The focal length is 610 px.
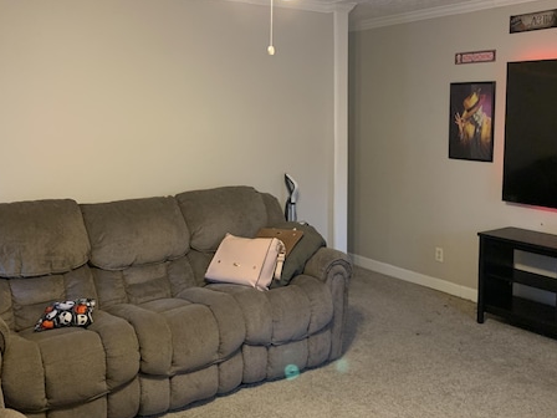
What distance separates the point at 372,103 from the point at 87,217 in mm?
2982

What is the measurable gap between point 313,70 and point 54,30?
2.01 m

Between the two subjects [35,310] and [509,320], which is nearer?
[35,310]

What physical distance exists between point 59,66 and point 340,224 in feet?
8.35

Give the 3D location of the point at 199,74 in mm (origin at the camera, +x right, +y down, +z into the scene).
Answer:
(-554, -947, 4261)

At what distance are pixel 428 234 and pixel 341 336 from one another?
71.1 inches

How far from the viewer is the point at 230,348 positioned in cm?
320

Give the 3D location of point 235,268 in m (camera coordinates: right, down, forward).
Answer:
(-0.25, 0.35, 3.65)

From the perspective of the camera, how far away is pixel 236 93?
14.6 ft

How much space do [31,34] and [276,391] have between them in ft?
8.18

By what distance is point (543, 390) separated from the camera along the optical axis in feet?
11.0

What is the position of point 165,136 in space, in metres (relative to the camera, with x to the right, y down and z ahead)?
(-0.77, -0.50, 4.18)

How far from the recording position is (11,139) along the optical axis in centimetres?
361

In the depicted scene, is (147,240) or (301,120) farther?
(301,120)

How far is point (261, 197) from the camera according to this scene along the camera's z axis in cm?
428

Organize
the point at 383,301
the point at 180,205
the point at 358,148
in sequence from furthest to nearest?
the point at 358,148 > the point at 383,301 > the point at 180,205

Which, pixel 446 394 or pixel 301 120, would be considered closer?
pixel 446 394

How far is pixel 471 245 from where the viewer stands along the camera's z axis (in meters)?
4.84

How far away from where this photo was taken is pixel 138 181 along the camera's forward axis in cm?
411

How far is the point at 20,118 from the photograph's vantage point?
3.63 meters

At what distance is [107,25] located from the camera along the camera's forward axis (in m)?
3.85

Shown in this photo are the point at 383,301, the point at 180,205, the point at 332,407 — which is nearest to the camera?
the point at 332,407

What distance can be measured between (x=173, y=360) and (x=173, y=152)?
1664 mm
